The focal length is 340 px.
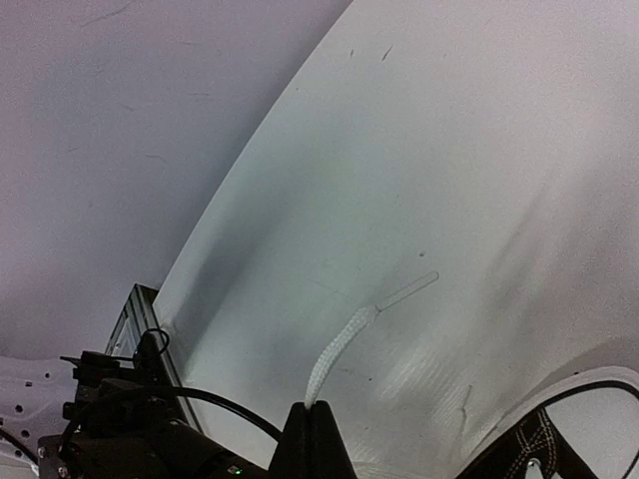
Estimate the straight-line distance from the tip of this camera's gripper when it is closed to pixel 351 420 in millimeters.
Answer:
200

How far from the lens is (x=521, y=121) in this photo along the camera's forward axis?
245 mm

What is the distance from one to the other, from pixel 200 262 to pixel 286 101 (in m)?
0.269

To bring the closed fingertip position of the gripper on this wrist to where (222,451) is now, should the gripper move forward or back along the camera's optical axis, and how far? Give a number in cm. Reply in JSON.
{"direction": "forward", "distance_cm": 8.5}

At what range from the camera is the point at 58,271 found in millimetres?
456

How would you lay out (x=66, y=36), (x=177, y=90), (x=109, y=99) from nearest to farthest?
(x=66, y=36), (x=109, y=99), (x=177, y=90)

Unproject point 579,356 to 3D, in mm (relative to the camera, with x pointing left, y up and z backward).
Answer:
(-176, -77, -170)

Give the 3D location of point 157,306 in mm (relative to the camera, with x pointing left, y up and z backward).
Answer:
(264, -114, -540)

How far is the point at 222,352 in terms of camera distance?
39.6cm

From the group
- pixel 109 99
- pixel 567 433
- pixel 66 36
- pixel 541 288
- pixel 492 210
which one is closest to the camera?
pixel 567 433

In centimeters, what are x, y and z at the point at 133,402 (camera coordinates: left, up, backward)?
(12.6, -11.4, -20.2)

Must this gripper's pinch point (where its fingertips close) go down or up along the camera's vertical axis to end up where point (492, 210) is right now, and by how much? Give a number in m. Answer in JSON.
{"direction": "up", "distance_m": 0.075}

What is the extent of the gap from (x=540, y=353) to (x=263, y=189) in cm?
36.3

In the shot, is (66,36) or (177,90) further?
(177,90)

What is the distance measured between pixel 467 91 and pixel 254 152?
0.307 m

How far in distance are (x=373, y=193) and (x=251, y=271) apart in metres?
0.175

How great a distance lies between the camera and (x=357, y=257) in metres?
0.314

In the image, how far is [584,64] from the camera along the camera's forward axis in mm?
212

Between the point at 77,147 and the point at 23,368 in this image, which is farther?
the point at 77,147

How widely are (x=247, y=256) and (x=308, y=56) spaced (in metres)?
0.341

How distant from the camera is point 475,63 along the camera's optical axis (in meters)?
0.290

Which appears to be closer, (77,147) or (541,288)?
(541,288)

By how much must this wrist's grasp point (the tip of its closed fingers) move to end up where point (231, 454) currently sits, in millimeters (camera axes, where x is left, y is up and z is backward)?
(52, -80, -85)

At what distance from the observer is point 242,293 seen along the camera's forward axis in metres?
0.403

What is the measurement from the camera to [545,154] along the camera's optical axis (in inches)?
8.84

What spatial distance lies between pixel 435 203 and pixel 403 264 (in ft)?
0.195

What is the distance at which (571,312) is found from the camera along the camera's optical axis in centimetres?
18.3
